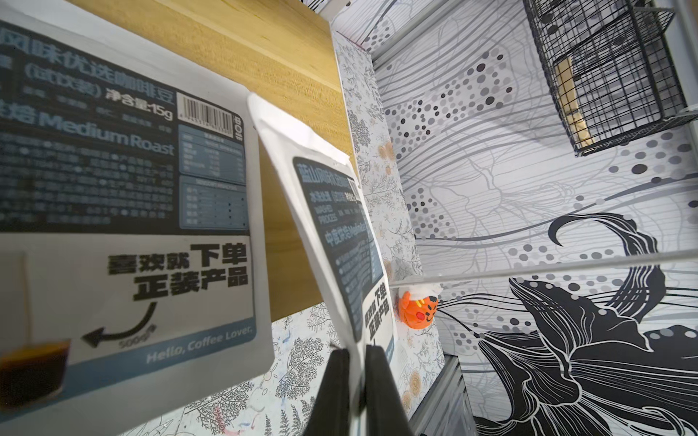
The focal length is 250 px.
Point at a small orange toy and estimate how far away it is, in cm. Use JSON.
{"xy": [418, 311], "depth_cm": 44.7}
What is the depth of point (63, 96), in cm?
7.4
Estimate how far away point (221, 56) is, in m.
0.12
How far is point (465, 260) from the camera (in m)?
0.58
